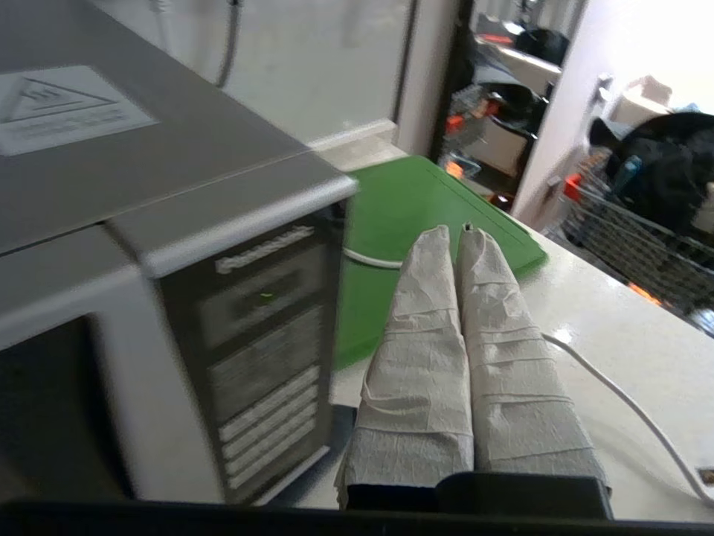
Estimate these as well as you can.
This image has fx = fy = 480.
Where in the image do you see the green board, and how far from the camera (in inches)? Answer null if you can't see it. [402, 217], 26 inches
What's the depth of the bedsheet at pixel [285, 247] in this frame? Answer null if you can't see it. null
